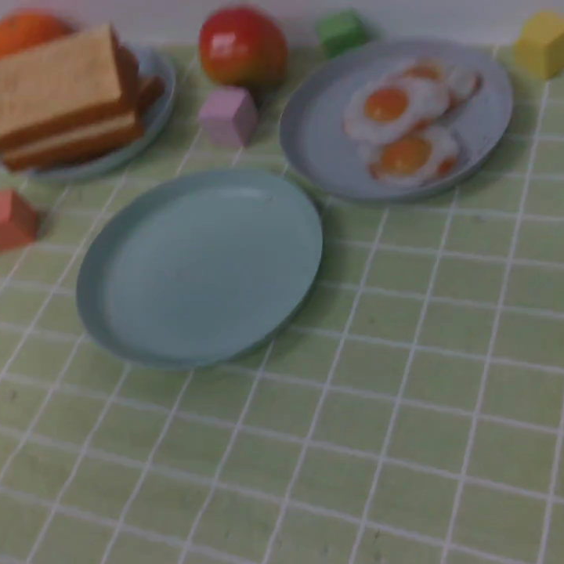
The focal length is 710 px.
* **width of the plate near [200, 263] in scene:** 184 millimeters
* **direct distance the toast near [64, 84]–the plate near [200, 263]:** 214 millimeters
* **the toast near [64, 84] observed depth:** 606 millimeters
* **the plate near [200, 263] depth value:** 533 millimeters
